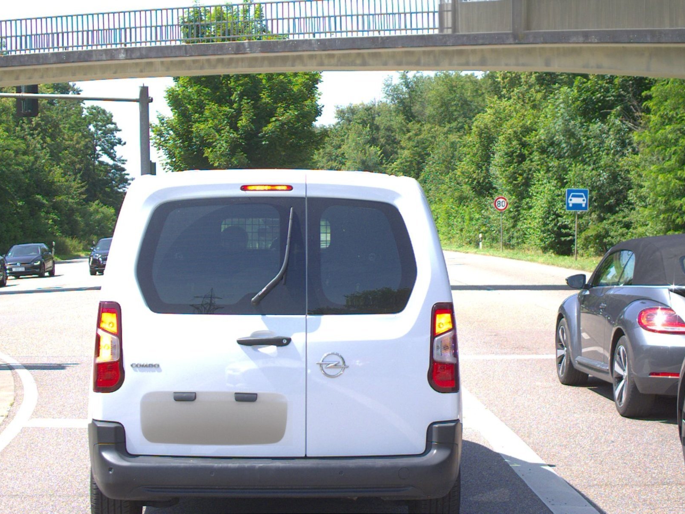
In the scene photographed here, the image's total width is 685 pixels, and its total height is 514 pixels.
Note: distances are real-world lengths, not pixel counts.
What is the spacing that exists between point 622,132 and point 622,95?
5.04 ft

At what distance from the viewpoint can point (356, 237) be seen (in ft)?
22.2

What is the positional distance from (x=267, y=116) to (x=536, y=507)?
41.3 metres

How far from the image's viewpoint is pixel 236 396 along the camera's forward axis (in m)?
6.59

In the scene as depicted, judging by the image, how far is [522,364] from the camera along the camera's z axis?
1694 cm

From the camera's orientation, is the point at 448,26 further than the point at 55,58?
No

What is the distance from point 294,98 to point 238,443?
42.6 m

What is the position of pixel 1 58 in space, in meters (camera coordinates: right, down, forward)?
(-9.19, -5.31, 39.40)

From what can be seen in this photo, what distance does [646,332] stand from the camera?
38.3 ft

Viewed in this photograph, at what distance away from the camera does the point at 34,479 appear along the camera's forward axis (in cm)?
889

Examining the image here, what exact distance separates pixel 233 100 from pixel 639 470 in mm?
40583

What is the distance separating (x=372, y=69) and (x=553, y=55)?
15.7ft

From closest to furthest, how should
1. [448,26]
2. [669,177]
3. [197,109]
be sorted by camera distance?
[448,26], [197,109], [669,177]

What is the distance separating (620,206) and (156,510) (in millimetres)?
51826

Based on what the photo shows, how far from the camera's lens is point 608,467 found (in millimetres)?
9609

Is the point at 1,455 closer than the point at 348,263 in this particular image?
No

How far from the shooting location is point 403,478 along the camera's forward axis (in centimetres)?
660

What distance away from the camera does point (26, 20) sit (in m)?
39.3

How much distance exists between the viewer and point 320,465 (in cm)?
661

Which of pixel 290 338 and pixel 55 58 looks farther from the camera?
pixel 55 58

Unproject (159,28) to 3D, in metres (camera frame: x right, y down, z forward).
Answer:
(-4.77, -5.94, 38.22)

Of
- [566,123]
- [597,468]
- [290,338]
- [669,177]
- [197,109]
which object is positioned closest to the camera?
[290,338]

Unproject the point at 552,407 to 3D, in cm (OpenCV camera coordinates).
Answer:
(184, 131, 1290)
